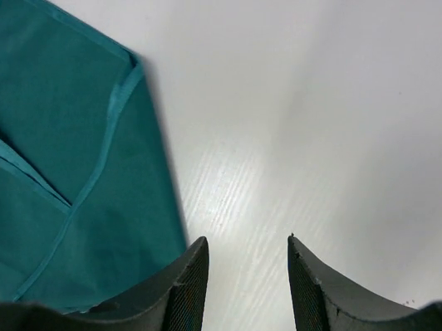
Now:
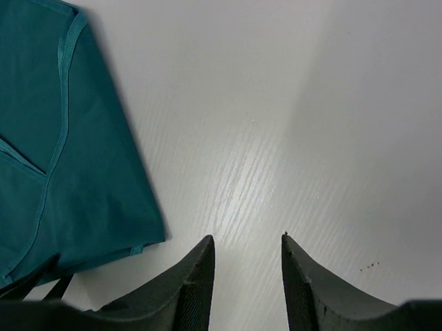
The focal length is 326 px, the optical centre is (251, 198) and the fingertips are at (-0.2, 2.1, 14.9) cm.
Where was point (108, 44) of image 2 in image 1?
[163, 95]
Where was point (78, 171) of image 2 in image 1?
[108, 209]
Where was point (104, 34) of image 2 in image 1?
[160, 85]
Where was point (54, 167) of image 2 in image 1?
[82, 201]
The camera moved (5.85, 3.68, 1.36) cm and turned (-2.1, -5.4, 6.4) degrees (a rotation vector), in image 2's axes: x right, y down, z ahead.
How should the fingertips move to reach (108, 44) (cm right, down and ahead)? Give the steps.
Same point in image 1: (163, 95)
Lens distortion: small
Without the rotation = (163, 95) rotated by (2.1, 5.4, -6.4) degrees = (183, 93)
Parallax in x = 183 - 108 = 75 px
Pixels from centre = 183 - 251 = -68 px
Depth = (focal length * move right - pixels from centre * move ahead) / parallax = (326 * 5.85 - (-68) * 1.36) / 75 = (1907.1 - (-92.48)) / 75 = 1999.58 / 75 = 26.7 cm
Right of the camera ≈ -11.8 cm
Down from the camera ≈ -12.8 cm
Offset = (right, down, depth) - fingertips = (-11.8, -12.8, 26.7) - (-0.2, 2.1, 14.9) = (-11.6, -14.9, 11.8) cm
If I closed now, would that point be between the fingertips? no
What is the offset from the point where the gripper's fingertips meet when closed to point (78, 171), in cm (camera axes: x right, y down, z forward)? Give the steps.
Same point in image 1: (108, 209)
Lens distortion: small
Without the rotation = (108, 209) rotated by (2.1, 5.4, -6.4) degrees = (145, 210)
Parallax in x = 145 - 78 = 67 px
Pixels from centre = 145 - 251 = -106 px
Depth = (focal length * move right - pixels from centre * move ahead) / parallax = (326 * 5.85 - (-106) * 1.36) / 67 = (1907.1 - (-144.16)) / 67 = 2051.26 / 67 = 30.6 cm
Right of the camera ≈ -16.4 cm
Down from the camera ≈ -2.6 cm
Offset = (right, down, depth) - fingertips = (-16.4, -2.6, 30.6) - (-0.2, 2.1, 14.9) = (-16.2, -4.7, 15.7) cm
If I closed now, would that point be between the fingertips? no
